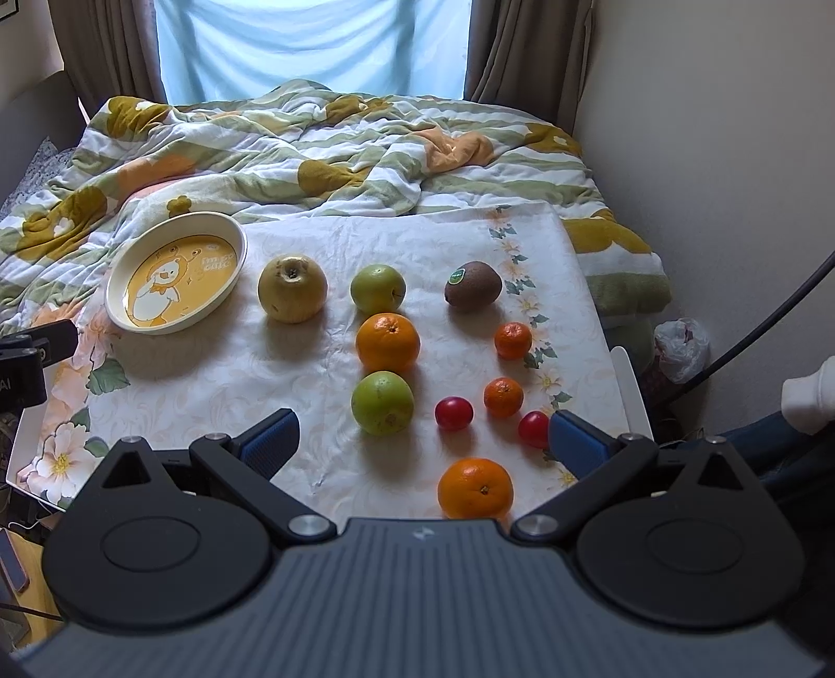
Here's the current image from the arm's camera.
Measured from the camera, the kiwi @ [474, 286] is 387 mm away.
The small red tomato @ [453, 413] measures 32 mm across.
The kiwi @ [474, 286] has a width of 57 mm.
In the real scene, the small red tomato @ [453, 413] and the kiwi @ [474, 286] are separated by 135 mm, point to point.
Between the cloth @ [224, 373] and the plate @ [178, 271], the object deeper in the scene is the plate.
